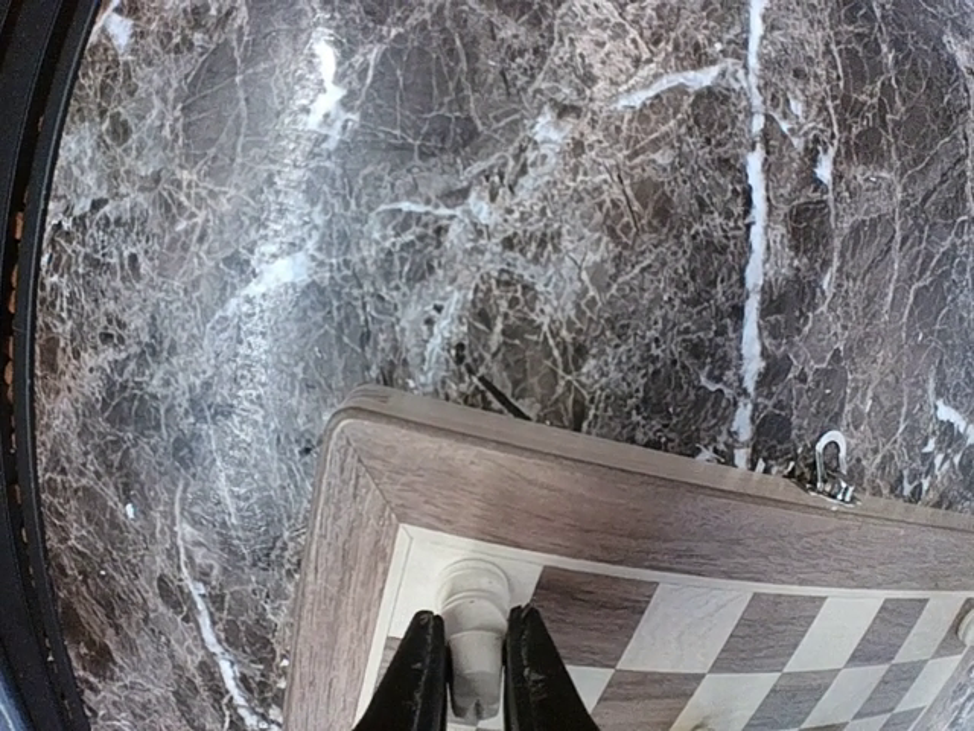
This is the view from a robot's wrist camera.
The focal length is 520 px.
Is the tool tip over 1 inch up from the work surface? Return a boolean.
true
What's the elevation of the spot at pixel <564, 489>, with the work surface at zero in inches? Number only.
1.0
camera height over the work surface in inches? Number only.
4.9
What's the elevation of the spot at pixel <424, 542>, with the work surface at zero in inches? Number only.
1.0
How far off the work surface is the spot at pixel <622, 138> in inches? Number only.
0.0
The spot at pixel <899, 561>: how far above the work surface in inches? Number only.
1.0
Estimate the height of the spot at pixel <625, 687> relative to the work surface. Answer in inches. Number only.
1.0
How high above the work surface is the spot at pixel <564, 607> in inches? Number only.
1.0
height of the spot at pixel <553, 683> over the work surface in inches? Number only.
2.8
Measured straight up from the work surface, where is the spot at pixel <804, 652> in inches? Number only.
1.0
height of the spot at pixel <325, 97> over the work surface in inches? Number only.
0.0
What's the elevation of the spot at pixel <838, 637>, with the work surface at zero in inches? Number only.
1.0
